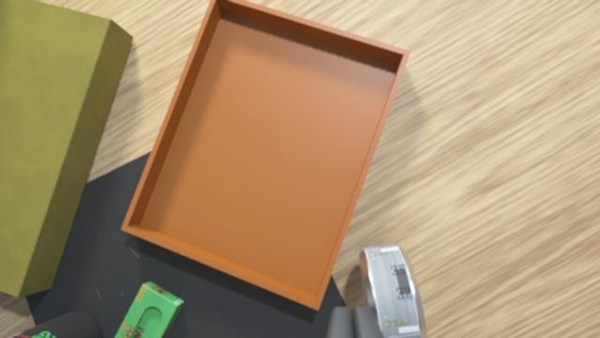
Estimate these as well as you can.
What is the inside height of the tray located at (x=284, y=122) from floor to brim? 2.1 cm.
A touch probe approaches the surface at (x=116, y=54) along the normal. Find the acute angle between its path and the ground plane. 0 deg.
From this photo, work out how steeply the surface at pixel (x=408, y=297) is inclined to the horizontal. 17 deg.
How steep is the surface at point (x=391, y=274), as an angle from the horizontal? 40 deg.
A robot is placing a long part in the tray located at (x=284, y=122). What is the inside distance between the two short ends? 22.2 cm.
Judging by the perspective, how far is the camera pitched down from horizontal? 82 deg.
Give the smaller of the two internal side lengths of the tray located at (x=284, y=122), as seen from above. 17.7 cm.
